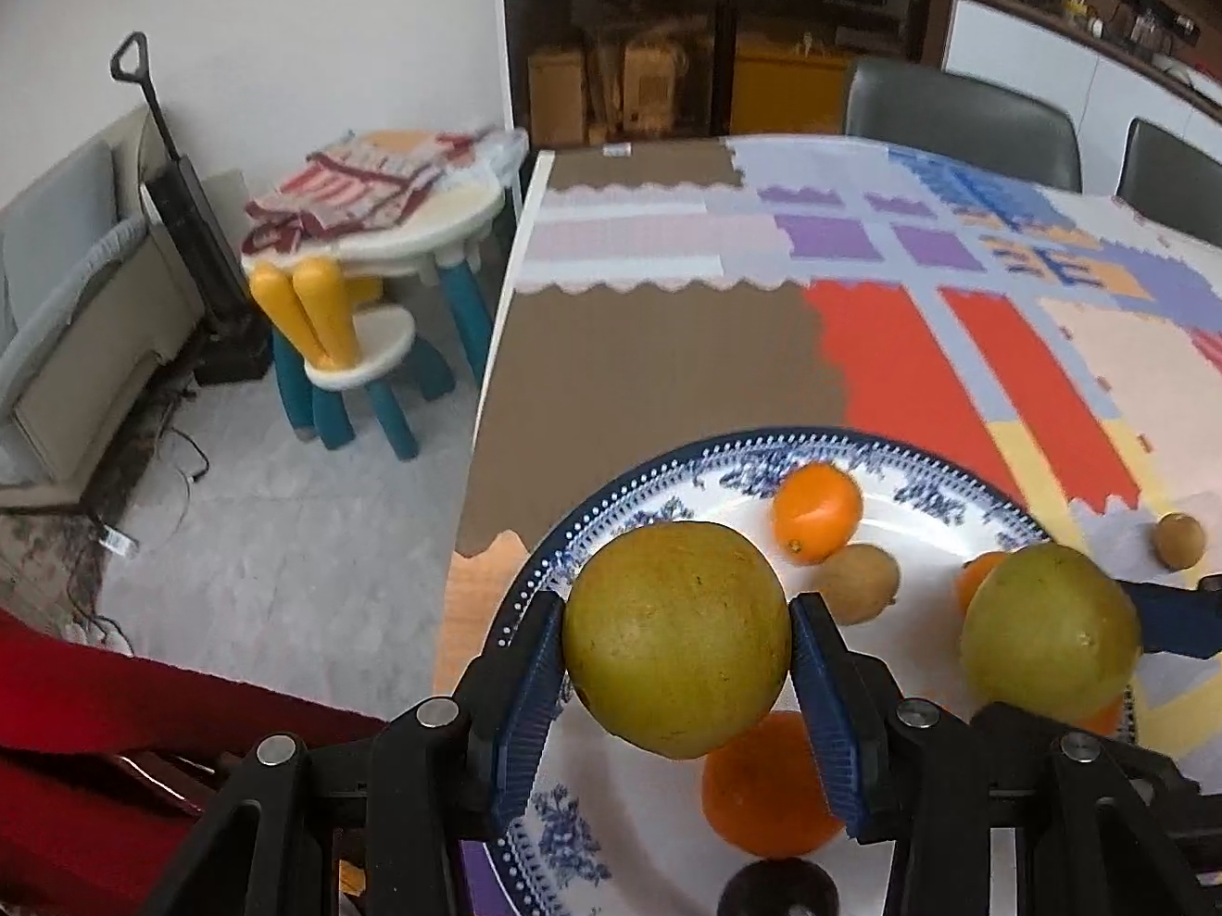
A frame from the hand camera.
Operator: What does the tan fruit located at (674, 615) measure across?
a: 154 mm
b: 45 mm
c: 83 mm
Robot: b: 45 mm
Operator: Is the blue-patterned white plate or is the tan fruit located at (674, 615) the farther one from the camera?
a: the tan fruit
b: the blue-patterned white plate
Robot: b: the blue-patterned white plate
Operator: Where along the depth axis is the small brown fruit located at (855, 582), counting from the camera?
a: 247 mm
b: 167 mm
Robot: b: 167 mm
